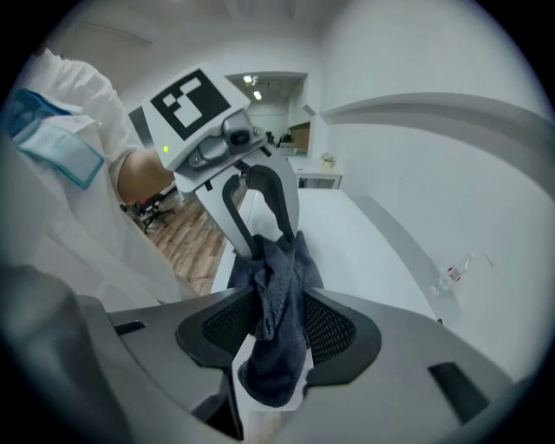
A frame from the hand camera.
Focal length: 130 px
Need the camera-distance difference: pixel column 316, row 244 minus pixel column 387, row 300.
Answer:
8.6cm.
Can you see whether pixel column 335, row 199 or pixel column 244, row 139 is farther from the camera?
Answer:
Pixel column 335, row 199.
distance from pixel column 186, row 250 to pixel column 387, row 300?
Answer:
193.4cm.
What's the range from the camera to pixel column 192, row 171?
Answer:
10.8cm.
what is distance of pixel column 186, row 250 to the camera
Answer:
148.5cm.
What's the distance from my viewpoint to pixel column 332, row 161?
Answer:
157.8cm.
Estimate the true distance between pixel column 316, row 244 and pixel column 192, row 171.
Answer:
19.7cm.
